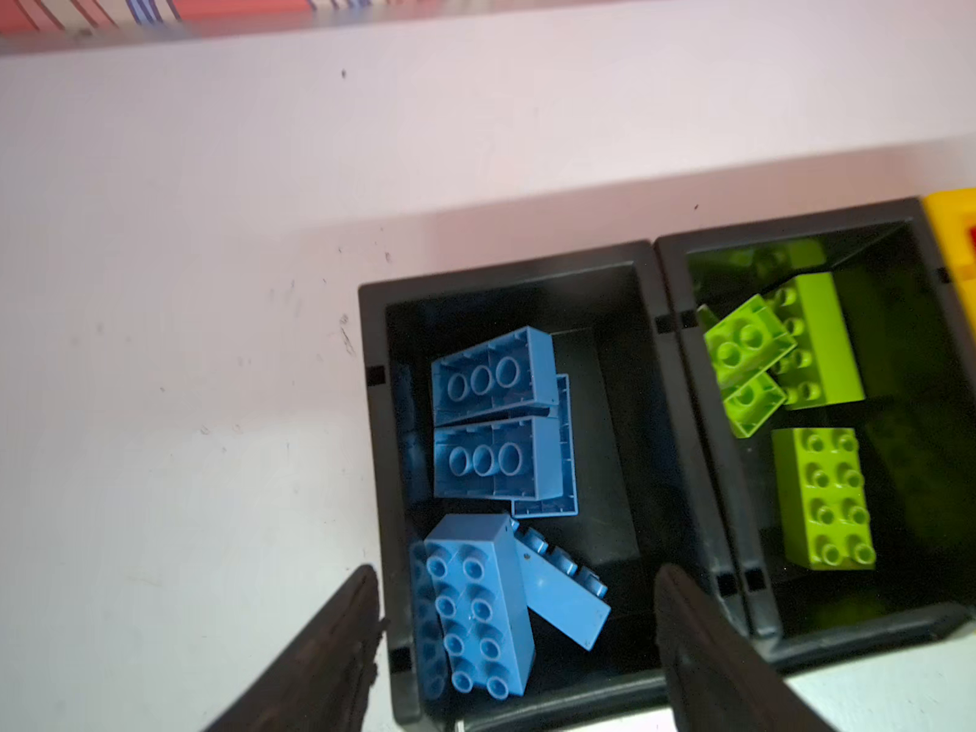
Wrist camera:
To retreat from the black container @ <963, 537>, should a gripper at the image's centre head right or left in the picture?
left

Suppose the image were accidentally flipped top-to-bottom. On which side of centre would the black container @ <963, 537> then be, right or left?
right

